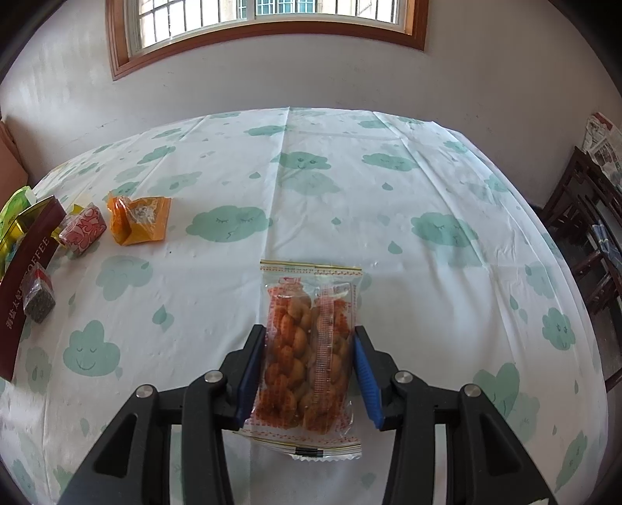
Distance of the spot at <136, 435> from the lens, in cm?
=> Around 4.2 centimeters.
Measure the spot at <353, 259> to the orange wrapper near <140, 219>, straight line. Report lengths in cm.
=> It's about 17.8 centimeters.
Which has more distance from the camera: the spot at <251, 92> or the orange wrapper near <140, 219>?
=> I think the spot at <251, 92>.
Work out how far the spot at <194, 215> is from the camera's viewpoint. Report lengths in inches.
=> 7.6 inches or so.
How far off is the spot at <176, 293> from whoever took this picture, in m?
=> Somewhere near 0.145 meters.
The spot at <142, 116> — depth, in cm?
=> I'd estimate 86.5 centimeters.
